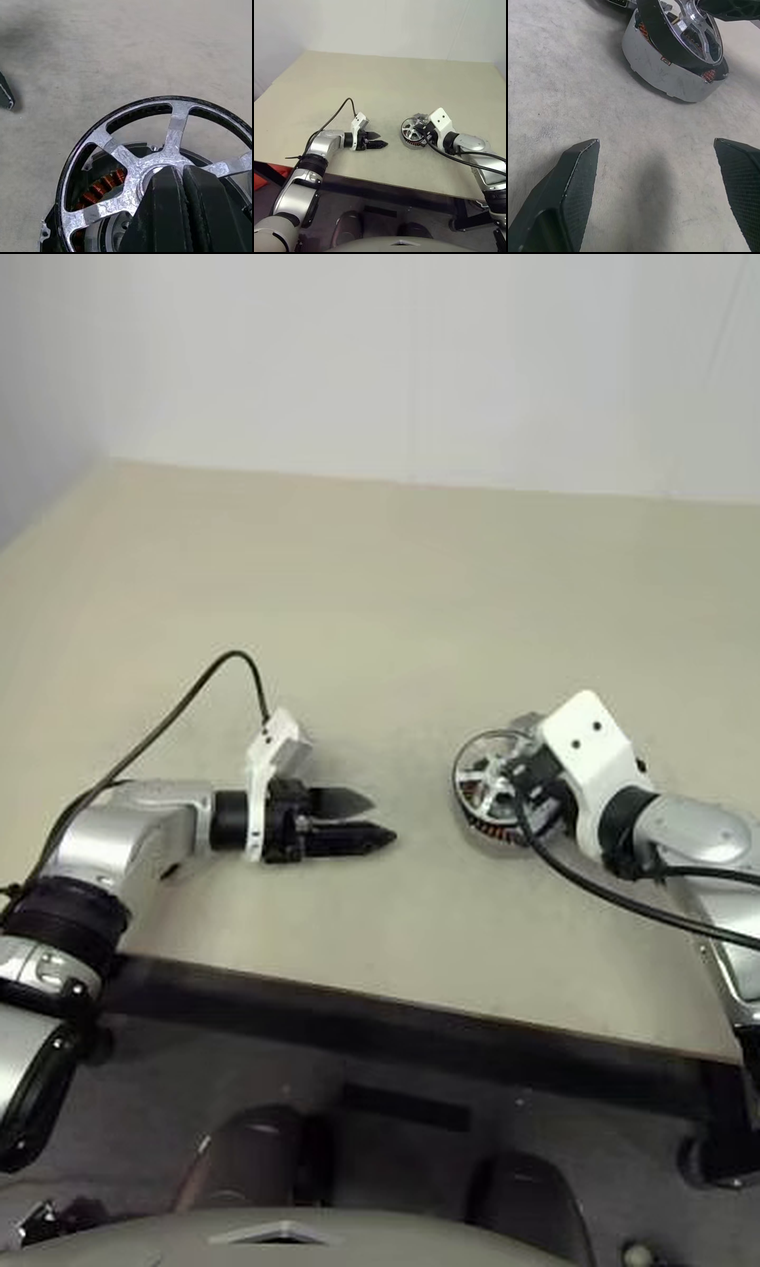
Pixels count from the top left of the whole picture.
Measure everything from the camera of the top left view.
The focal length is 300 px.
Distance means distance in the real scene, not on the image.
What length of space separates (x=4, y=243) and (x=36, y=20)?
163 millimetres

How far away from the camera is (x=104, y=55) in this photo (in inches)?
8.41

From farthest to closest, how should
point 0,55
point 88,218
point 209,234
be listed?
point 0,55 → point 88,218 → point 209,234

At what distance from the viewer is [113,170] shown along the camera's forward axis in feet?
0.37

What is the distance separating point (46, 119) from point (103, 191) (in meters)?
0.08

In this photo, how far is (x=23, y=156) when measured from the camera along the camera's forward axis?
157 mm

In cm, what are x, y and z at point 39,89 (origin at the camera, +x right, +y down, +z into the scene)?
(-5.2, -2.2, 18.7)

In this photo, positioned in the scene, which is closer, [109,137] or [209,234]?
[209,234]

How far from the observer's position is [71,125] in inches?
6.78

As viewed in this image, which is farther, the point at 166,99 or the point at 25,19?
the point at 25,19

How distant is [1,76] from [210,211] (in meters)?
0.15

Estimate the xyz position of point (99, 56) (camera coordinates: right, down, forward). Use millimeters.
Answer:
(-18, -48, 212)

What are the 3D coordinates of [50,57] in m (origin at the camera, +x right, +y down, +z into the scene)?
(-0.050, -0.045, 0.205)

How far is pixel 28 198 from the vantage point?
0.14 m

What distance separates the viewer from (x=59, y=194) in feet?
0.33

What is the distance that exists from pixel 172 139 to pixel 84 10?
0.18 m

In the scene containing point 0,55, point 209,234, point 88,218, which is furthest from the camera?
point 0,55

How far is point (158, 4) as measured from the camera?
10.31 inches

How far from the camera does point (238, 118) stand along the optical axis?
10.0cm

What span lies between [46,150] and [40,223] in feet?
0.13

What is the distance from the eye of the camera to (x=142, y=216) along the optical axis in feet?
0.23

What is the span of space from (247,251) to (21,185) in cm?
11.7

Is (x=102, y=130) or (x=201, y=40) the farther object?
(x=201, y=40)
